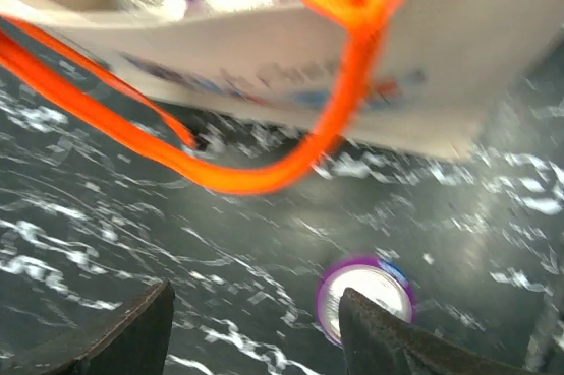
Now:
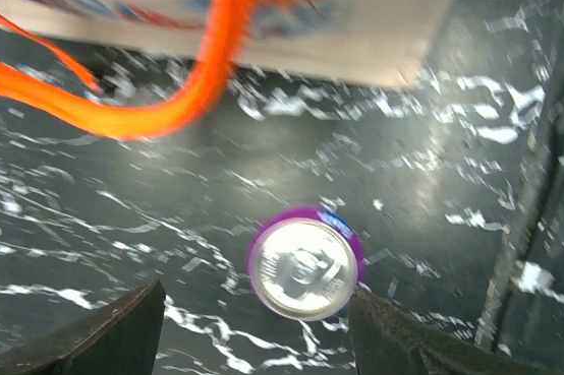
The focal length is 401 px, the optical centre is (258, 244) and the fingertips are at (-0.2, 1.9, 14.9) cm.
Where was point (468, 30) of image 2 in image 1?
[517, 116]
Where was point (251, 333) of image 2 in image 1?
[304, 364]
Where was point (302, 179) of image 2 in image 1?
[361, 231]
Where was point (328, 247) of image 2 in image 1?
[385, 292]
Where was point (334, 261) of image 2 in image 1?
[389, 306]
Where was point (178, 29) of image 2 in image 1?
[273, 109]
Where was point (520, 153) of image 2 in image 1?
[563, 224]
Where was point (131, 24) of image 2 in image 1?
[234, 100]
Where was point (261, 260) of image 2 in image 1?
[328, 300]
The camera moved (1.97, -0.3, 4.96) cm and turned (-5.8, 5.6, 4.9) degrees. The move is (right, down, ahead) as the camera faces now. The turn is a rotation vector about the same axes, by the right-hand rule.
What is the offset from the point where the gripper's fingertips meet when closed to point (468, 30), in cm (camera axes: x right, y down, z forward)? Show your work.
Match in image 1: (517, 116)
Lens distortion: small
Without the rotation = (517, 116) rotated by (5.8, -5.6, -4.9) degrees = (460, 58)
Parallax in y = 58 - 30 = 28 px
Pixels from centre = 58 - 244 = -186 px
Depth = (focal length · move down - pixels from centre · move ahead) / parallax = (401 · (-0.3) - (-186) · 4.96) / 28 = (-120.3 - (-922.56)) / 28 = 802.26 / 28 = 28.7 cm
Right of the camera ≈ 15.3 cm
Down from the camera ≈ -15.6 cm
From the fingertips = (right, down, depth) - fingertips = (15.3, -15.6, 28.7) - (-0.2, 1.9, 14.9) = (15.5, -17.5, 13.8) cm
Between the fingers? no
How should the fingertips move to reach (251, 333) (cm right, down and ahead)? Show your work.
Match in image 1: (304, 364)
Lens distortion: small
Without the rotation = (304, 364) rotated by (5.8, -5.6, -4.9) degrees = (272, 318)
Parallax in x = 272 - 251 = 21 px
Pixels from centre = 272 - 258 = 14 px
Depth = (focal length · move right - pixels from centre · move ahead) / parallax = (401 · 1.97 - 14 · 4.96) / 21 = (789.97 - 69.44) / 21 = 720.53 / 21 = 34.3 cm
Right of the camera = (x - centre x) · depth / focal length = (251 - 258) · 34.3 / 401 = -0.6 cm
Down from the camera = (y - centre y) · depth / focal length = (333 - 244) · 34.3 / 401 = 7.6 cm
From the fingertips = (right, down, depth) - fingertips = (-0.6, 7.6, 34.3) - (-0.2, 1.9, 14.9) = (-0.4, 5.7, 19.4) cm
Between the fingers? no
